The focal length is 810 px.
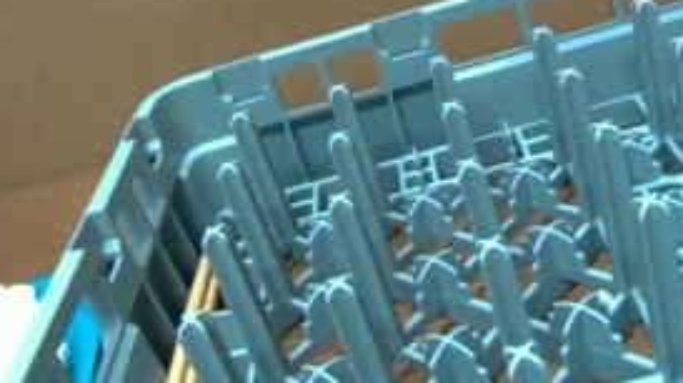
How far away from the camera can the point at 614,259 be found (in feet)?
1.111

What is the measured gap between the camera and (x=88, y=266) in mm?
339

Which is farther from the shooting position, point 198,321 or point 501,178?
point 501,178

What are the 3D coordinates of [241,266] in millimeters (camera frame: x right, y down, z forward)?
(-40, 30, 337)

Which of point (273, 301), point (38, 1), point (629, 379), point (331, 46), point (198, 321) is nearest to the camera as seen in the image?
point (198, 321)

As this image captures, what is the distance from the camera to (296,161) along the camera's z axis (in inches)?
19.16

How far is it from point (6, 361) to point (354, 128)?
196 millimetres

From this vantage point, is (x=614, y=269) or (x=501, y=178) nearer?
(x=614, y=269)

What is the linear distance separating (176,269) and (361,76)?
0.503 feet

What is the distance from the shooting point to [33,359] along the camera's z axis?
282mm

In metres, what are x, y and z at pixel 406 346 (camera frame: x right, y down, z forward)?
(0.029, 0.067, 0.362)

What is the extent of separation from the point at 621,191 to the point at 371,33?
183 millimetres

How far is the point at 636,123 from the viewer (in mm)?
455

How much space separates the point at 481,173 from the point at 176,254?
17.5 cm

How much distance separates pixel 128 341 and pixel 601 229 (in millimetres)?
215

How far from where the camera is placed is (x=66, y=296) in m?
0.312

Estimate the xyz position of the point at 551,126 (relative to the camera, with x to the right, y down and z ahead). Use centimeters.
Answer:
(11.3, -3.5, 43.0)

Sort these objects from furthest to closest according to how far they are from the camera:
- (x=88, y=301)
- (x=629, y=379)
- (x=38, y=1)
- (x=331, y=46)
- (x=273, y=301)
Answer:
1. (x=38, y=1)
2. (x=331, y=46)
3. (x=273, y=301)
4. (x=88, y=301)
5. (x=629, y=379)

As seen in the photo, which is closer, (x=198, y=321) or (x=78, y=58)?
(x=198, y=321)

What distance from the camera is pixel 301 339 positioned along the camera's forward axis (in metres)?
0.405

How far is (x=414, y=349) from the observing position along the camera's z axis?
358 millimetres

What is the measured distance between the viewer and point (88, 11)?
1.952 feet

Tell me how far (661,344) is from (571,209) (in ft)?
0.371
